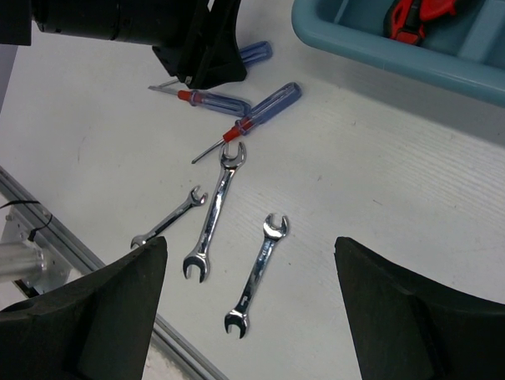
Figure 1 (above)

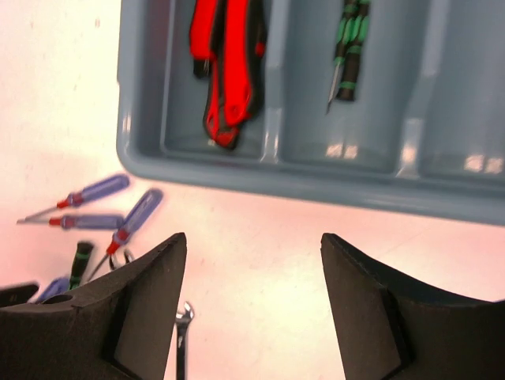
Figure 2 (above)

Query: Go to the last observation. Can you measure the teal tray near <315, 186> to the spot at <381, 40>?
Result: 163 mm.
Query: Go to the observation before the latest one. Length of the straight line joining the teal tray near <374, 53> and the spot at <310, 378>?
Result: 319 mm.
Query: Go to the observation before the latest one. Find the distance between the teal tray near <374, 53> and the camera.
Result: 235 mm.
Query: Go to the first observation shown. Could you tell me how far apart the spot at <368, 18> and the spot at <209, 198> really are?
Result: 258 mm.
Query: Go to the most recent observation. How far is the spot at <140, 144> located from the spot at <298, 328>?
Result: 260 mm.
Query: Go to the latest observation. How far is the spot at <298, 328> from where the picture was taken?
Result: 350 mm.
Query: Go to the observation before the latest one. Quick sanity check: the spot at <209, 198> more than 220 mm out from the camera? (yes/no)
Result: Yes.
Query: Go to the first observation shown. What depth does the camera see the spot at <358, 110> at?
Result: 326 mm.
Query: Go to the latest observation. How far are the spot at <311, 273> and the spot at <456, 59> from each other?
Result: 248 mm.
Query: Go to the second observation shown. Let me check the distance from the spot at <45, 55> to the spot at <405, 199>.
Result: 452 mm.
